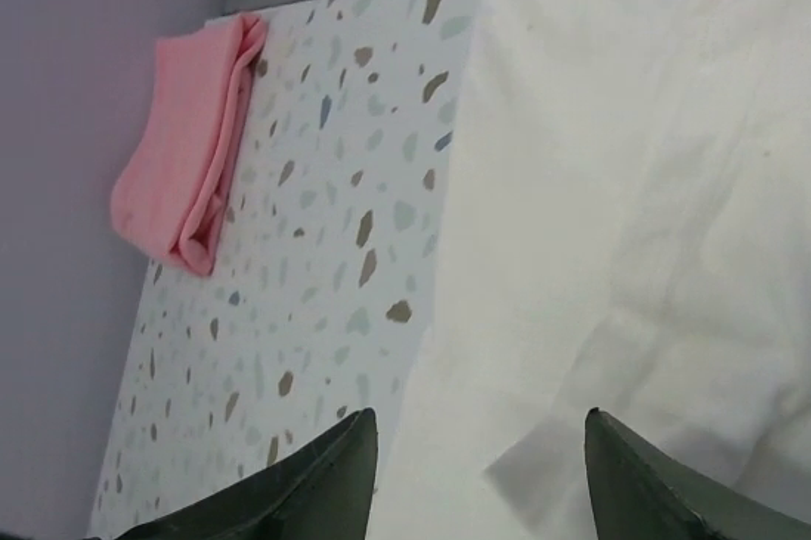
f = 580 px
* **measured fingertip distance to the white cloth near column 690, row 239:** 4in.
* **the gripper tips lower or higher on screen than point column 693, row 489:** Higher.
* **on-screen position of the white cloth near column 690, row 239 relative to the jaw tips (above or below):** Above.
